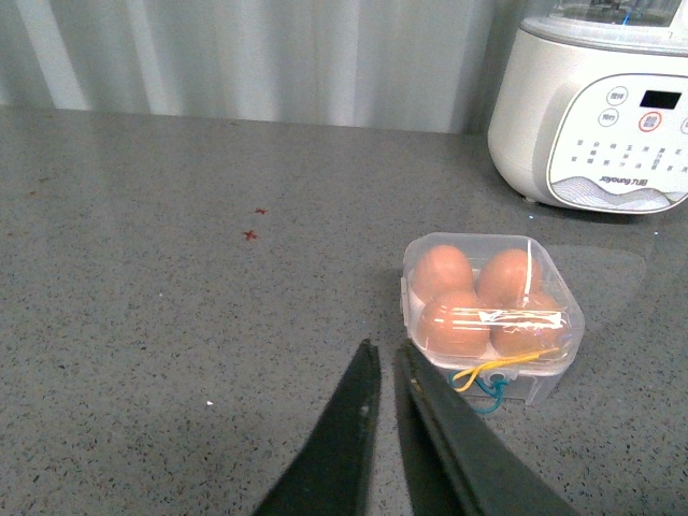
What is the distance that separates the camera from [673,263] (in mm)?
408

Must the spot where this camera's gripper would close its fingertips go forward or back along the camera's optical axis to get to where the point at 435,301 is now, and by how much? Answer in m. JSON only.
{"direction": "forward", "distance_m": 0.152}

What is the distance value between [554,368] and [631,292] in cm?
18.1

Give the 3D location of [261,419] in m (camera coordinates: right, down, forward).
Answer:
(-0.047, 0.089, 0.247)

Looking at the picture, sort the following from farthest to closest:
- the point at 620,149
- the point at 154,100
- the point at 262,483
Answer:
the point at 154,100, the point at 620,149, the point at 262,483

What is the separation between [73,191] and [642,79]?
1.875 ft

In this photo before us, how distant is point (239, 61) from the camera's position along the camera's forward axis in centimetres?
64.9

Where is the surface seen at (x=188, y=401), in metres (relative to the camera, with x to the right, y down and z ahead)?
(-0.092, 0.081, 0.254)

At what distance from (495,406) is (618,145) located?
0.985ft

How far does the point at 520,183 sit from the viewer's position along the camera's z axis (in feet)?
1.570

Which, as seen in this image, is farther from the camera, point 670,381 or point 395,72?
point 395,72

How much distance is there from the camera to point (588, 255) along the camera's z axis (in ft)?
1.354

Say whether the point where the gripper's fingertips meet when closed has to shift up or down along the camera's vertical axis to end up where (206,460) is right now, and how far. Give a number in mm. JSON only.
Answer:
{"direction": "down", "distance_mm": 83}

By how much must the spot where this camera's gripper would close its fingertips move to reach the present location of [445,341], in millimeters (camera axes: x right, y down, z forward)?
(49, 22, 142)

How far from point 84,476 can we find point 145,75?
2.069ft

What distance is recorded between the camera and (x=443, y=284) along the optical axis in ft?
0.902

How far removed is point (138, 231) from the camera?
15.93 inches

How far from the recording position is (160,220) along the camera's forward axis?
423 mm

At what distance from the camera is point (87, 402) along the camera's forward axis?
250 millimetres

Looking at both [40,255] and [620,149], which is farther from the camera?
[620,149]

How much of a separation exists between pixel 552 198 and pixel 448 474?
454 mm

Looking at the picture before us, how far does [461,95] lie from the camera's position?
25.86 inches

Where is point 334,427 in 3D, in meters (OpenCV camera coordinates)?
(-0.001, 0.026, 0.070)

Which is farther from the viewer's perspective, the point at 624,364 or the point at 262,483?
the point at 624,364

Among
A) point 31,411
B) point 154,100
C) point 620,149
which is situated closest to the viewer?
point 31,411

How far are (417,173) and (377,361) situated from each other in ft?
1.613

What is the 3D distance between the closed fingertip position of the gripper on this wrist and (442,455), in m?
0.038
